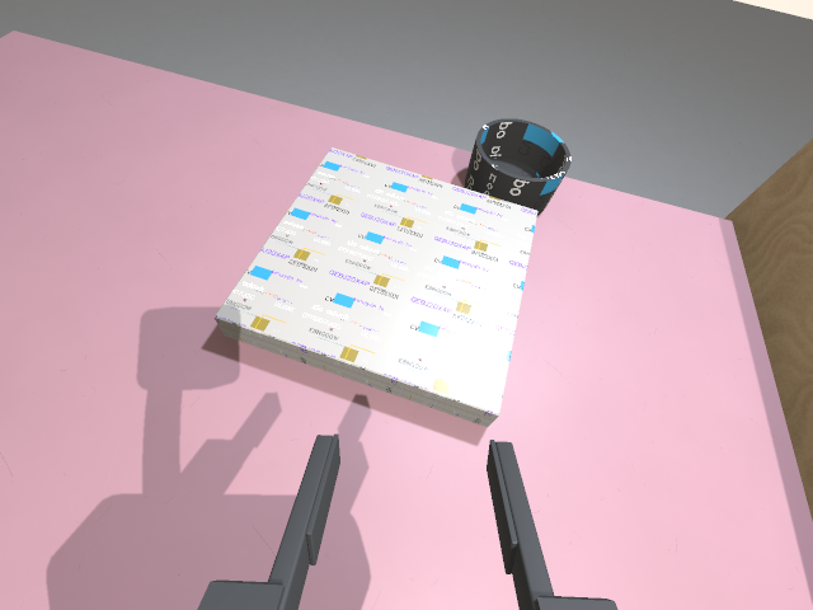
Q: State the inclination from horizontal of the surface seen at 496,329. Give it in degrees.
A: about 0 degrees
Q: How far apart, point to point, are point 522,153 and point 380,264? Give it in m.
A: about 0.22 metres
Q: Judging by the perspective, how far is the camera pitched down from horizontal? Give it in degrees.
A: about 57 degrees
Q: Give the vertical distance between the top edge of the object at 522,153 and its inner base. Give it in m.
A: about 0.04 metres
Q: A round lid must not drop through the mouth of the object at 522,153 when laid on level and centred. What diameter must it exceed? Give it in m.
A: about 0.08 metres
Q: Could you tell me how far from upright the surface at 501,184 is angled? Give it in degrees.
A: about 1 degree
